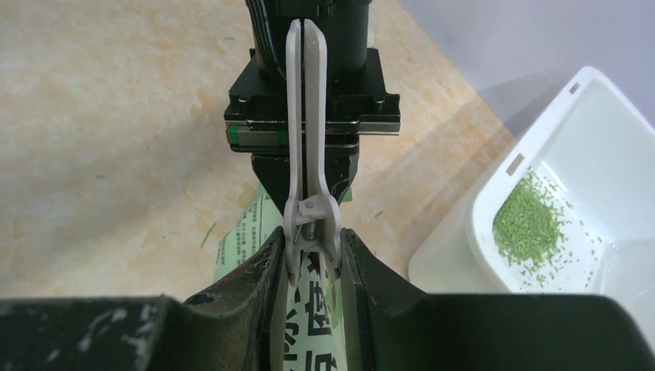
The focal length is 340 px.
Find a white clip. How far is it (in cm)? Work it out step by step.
Pixel: (312, 216)
Edges: (312, 22), (312, 250)
Apparent size = 250 − 22 = 228 px
Physical size ≈ 8.7 cm
Distance from the camera = focal length × physical size / apparent size = 340 × 8.7 / 228 = 13.0 cm
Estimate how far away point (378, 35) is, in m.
0.55
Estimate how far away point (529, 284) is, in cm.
44.7
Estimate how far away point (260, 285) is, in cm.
8.3
